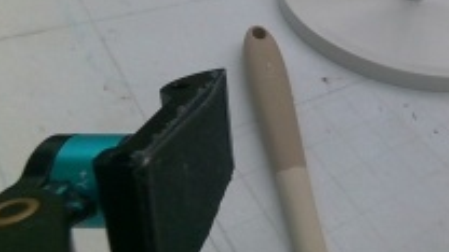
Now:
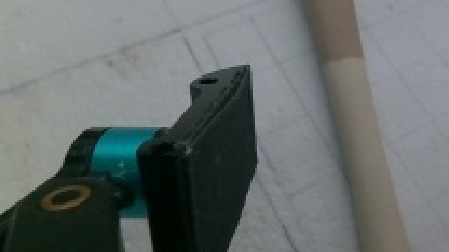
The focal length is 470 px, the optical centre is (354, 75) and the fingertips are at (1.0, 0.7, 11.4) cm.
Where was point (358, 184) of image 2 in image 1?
out of view
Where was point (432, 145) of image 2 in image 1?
[362, 232]
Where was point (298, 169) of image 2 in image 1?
out of view
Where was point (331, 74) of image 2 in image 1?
[282, 179]
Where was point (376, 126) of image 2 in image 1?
[317, 218]
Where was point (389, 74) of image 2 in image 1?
[327, 180]
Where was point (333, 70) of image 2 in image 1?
[283, 176]
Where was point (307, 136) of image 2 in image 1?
[264, 229]
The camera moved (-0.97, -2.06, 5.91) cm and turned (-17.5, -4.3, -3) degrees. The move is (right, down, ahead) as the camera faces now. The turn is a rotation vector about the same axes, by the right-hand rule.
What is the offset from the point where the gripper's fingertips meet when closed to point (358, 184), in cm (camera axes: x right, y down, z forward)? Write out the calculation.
Match in image 1: out of view, so can't triangulate
Estimated depth ≈ 15.5 cm
Right of the camera = (x - centre x) · depth / focal length = (358 - 354) · 15.5 / 470 = 0.1 cm
Down from the camera = (y - centre y) · depth / focal length = (184 - 75) · 15.5 / 470 = 3.6 cm
From the fingertips = (right, down, depth) - fingertips = (0.1, 3.6, 15.5) - (1.0, 0.7, 11.4) = (-0.9, 2.9, 4.1) cm
Between the fingers? no
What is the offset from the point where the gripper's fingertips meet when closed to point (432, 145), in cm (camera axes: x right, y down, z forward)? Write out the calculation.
Match in image 1: (362, 232)
Lens distortion: small
With the camera's turn undone = (362, 232) rotated by (17.5, 4.3, 3) degrees = (392, 84)
Parallax in y = 84 - 145 = -61 px
Pixels from centre = 84 - 75 = 9 px
Depth = (focal length · move down - pixels from centre · move ahead) / parallax = (470 · (-2.06) - 9 · 5.91) / (-61) = (-968.2 - 53.19) / (-61) = -1021.39 / (-61) = 16.7 cm
Right of the camera = (x - centre x) · depth / focal length = (432 - 354) · 16.7 / 470 = 2.8 cm
Down from the camera = (y - centre y) · depth / focal length = (145 - 75) · 16.7 / 470 = 2.5 cm
From the fingertips = (right, down, depth) - fingertips = (2.8, 2.5, 16.7) - (1.0, 0.7, 11.4) = (1.8, 1.8, 5.3) cm
Between the fingers? no
